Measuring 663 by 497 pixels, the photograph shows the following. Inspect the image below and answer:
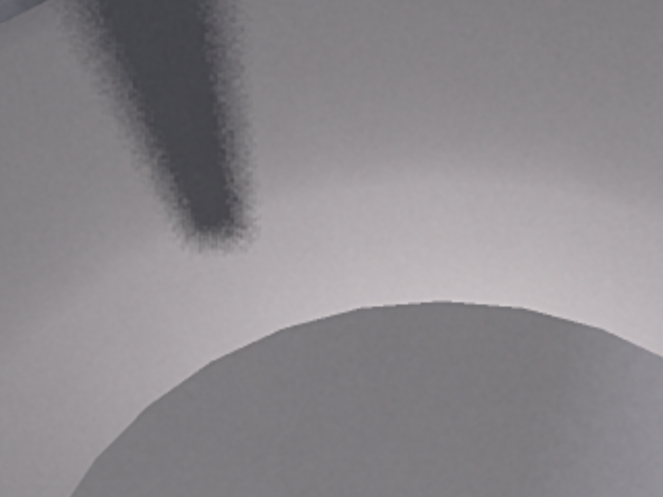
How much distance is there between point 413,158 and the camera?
0.130 meters

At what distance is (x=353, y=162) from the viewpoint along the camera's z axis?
0.430 ft

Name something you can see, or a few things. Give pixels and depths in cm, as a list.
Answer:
- plate (444, 386): 14.1 cm

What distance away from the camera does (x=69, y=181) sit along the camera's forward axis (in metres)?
0.132

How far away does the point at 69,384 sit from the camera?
0.471 feet

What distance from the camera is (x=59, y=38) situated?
123mm
